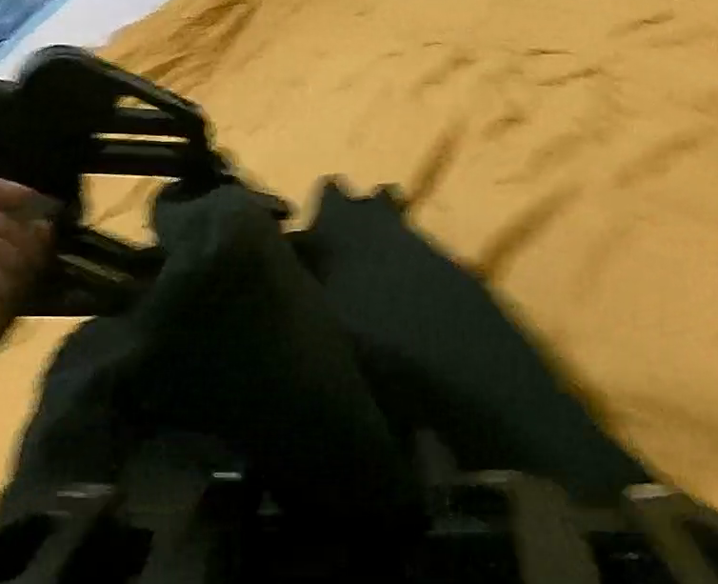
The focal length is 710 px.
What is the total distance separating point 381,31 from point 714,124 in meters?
0.608

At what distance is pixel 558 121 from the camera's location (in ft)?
1.132

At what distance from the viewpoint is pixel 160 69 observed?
4.926 ft

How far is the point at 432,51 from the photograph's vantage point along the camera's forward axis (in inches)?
23.25

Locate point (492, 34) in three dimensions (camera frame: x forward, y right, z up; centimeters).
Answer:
(53.3, 10.4, 20.1)

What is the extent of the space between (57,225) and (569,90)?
26.2 cm

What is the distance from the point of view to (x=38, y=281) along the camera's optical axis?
0.846ft

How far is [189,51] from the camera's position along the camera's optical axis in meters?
1.496

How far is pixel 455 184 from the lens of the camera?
0.367 meters

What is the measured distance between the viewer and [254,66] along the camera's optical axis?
4.005 feet

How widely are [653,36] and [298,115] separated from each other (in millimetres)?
428

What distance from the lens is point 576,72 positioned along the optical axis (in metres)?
0.375

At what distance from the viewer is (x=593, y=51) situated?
1.243 ft

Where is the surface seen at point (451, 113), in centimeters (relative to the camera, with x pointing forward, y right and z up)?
(44.3, 5.8, 11.2)

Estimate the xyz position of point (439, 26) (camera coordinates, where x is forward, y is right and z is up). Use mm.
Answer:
(654, 76, 253)

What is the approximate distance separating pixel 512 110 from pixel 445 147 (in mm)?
45
